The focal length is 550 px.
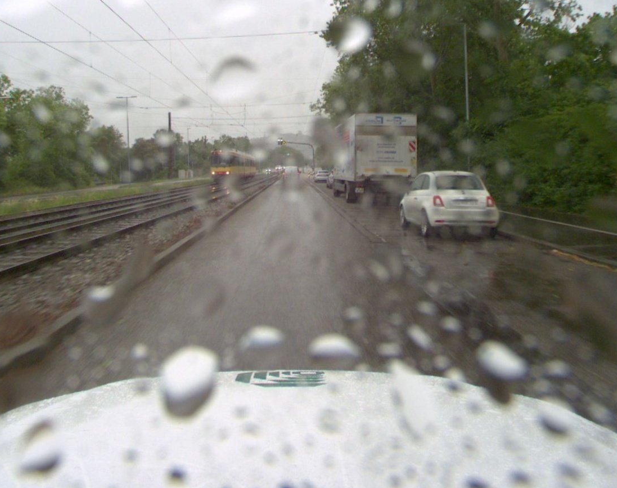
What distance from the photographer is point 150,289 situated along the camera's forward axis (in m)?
6.98

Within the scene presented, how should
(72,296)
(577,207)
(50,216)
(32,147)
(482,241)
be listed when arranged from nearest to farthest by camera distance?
(72,296), (482,241), (577,207), (50,216), (32,147)

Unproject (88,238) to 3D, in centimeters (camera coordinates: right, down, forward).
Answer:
(-504, -15, 1217)

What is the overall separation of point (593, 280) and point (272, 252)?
4.97 m

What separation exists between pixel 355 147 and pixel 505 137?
5.79 m

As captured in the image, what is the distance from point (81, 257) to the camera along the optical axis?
9343 mm

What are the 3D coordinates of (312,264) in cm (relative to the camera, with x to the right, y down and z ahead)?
(3, 29, 876)

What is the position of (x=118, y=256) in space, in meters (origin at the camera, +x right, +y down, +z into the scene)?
(-3.18, 0.19, 8.99)

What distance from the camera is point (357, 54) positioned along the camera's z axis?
4195 centimetres

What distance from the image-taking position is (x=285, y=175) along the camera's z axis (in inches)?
2160

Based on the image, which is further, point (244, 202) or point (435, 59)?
point (435, 59)

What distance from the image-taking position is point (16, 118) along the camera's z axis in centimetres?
5047

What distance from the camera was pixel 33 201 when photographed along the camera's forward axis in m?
21.0

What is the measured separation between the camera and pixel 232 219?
16.6 meters

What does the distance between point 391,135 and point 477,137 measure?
5.18 meters

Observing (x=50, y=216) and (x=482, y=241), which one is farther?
(x=50, y=216)

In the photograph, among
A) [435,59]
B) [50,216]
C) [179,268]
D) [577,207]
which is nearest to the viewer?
[179,268]

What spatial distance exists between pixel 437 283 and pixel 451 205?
1732mm

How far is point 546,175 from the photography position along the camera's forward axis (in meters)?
17.7

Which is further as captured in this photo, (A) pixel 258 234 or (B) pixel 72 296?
(A) pixel 258 234

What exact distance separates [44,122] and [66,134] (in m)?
10.6

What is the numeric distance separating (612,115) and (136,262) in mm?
14207

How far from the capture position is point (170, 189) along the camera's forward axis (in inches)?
1623
